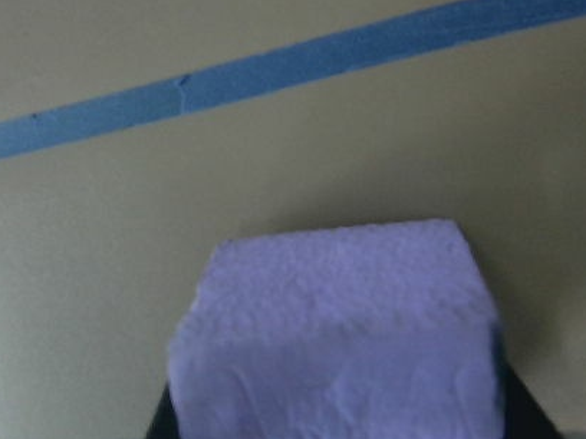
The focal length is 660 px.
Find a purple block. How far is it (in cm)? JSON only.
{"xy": [336, 362], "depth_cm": 11.9}
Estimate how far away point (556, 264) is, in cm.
16.2
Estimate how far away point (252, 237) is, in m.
0.176
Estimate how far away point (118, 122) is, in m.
0.179
